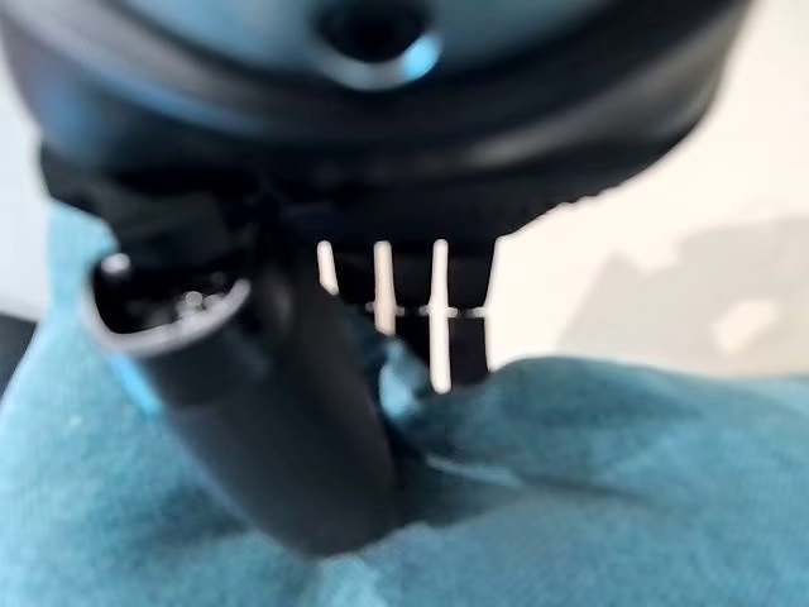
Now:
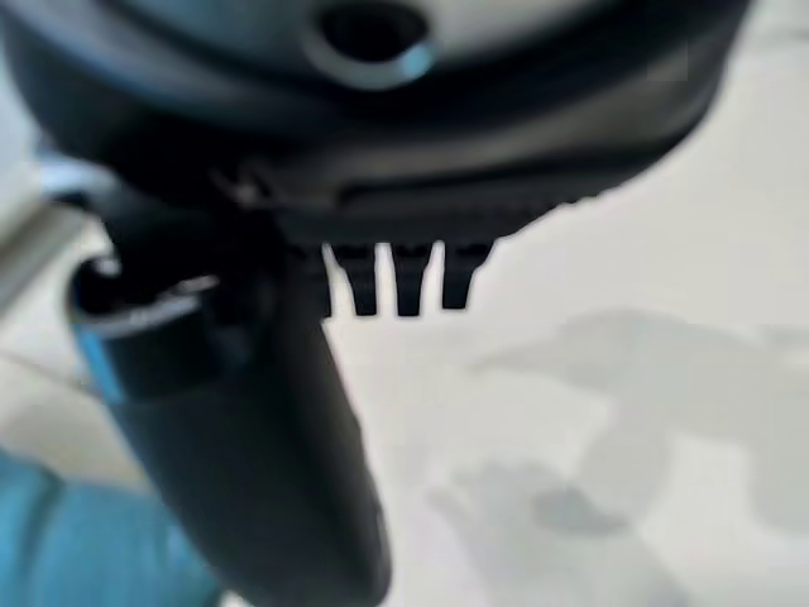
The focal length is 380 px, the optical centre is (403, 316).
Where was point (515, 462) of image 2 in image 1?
[718, 282]
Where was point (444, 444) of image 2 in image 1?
[632, 293]
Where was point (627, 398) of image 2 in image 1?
out of view
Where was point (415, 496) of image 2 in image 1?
[612, 342]
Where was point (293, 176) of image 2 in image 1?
on the gripper
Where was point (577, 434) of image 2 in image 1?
[785, 237]
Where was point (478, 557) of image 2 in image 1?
[696, 368]
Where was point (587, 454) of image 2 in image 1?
[801, 251]
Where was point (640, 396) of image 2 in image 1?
out of view
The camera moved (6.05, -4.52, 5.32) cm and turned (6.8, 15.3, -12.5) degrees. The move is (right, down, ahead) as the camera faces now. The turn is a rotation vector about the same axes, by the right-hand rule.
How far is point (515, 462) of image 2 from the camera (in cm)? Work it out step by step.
In image 1: (718, 282)
Lens distortion: small
Corrected for the turn = (718, 282) rotated by (-6.8, -15.3, 12.5) degrees = (572, 377)
Shift in y = 377 - 462 = -85 px
Pixels from centre = 377 - 316 = 61 px
Depth = (focal length · move down - pixels from centre · move ahead) / shift = (380 · (-4.52) - 61 · 5.32) / (-85) = (-1717.6 - 324.52) / (-85) = -2042.12 / (-85) = 24.0 cm
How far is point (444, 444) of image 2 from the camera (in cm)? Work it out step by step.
In image 1: (632, 293)
Lens distortion: small
Corrected for the turn = (632, 293) rotated by (-6.8, -15.3, 12.5) degrees = (507, 373)
Shift in y = 373 - 444 = -71 px
Pixels from centre = 373 - 316 = 57 px
Depth = (focal length · move down - pixels from centre · move ahead) / shift = (380 · (-4.52) - 57 · 5.32) / (-71) = (-1717.6 - 303.24) / (-71) = -2020.84 / (-71) = 28.5 cm
